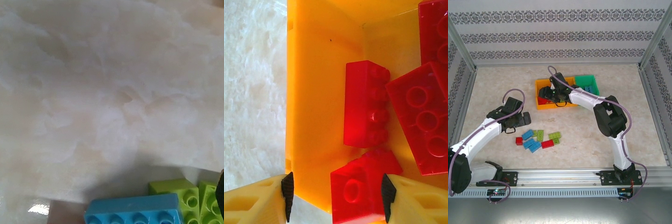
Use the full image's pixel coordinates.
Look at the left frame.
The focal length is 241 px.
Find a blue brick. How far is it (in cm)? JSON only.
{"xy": [131, 218], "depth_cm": 15.3}
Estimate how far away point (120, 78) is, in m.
0.185
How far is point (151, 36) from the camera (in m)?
0.188
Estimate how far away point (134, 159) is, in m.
0.187
